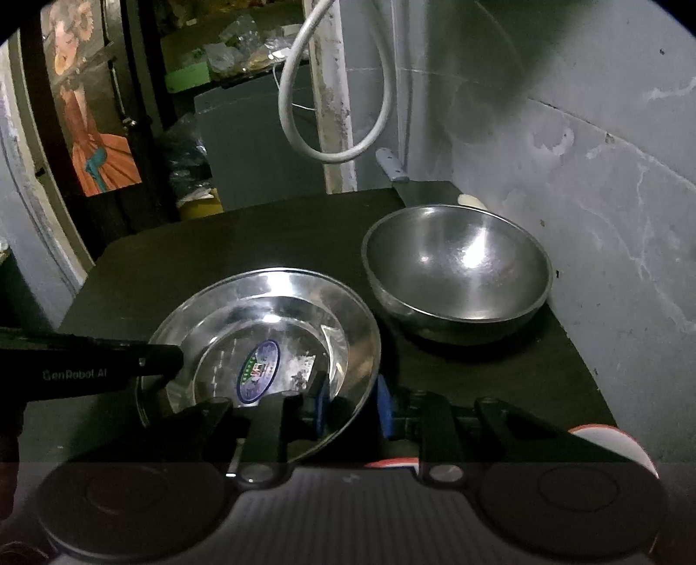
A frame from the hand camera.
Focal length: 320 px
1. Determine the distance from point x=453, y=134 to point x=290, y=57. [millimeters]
roughly 240 mm
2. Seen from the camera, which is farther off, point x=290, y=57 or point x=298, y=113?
point x=298, y=113
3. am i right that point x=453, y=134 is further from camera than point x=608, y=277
yes
